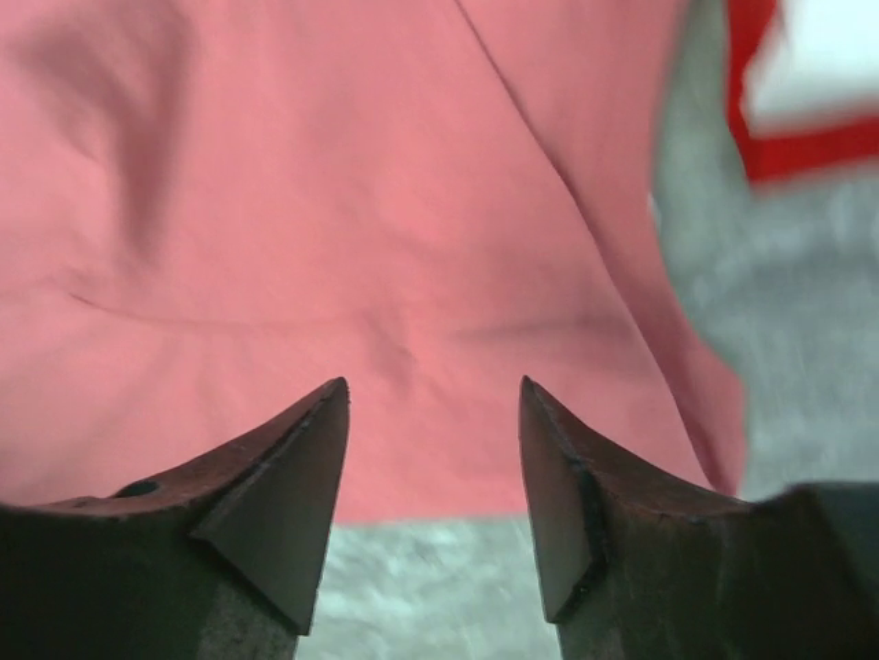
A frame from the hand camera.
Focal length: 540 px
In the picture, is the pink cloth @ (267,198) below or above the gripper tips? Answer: Above.
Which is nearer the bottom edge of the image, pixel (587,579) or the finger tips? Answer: Pixel (587,579).
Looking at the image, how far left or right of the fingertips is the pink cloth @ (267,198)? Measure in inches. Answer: Left 2.8 inches.
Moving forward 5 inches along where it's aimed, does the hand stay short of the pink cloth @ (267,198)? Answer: Nope.
